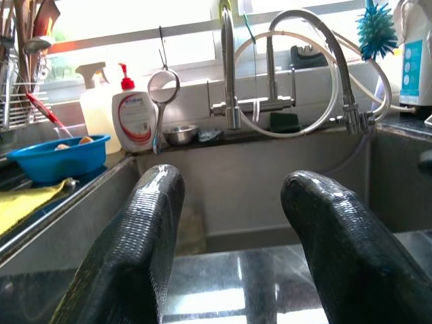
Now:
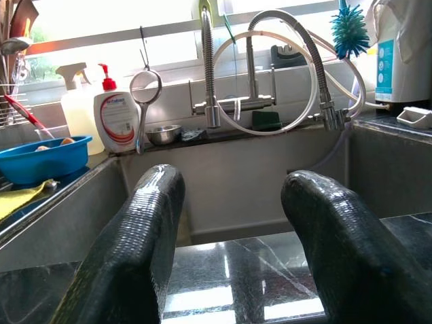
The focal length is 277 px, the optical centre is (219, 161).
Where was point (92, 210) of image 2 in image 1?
[109, 209]
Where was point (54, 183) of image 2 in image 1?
[73, 182]
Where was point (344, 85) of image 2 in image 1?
[367, 86]
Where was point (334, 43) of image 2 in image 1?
[359, 44]
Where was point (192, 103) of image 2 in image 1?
[210, 103]
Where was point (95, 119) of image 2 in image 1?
[113, 118]
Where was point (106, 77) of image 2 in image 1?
[125, 76]
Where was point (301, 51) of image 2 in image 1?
[322, 52]
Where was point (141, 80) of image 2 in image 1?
[159, 80]
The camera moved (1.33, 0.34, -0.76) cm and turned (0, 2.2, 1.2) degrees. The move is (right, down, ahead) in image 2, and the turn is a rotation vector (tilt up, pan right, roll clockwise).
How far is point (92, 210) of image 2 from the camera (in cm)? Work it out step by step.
In image 1: (109, 209)
Lens distortion: small
Corrected for the turn = (109, 209) rotated by (0, -2.2, -1.2) degrees = (98, 212)
Shift in x = 98 - 92 = 6 px, too small to triangulate
Depth by eye ~ 45.2 cm
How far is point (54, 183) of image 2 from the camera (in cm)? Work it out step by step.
In image 1: (73, 182)
Lens distortion: small
Corrected for the turn = (73, 182) rotated by (0, -2.2, -1.2) degrees = (60, 186)
Shift in x = 60 - 54 = 6 px, too small to triangulate
Depth by eye ~ 41.9 cm
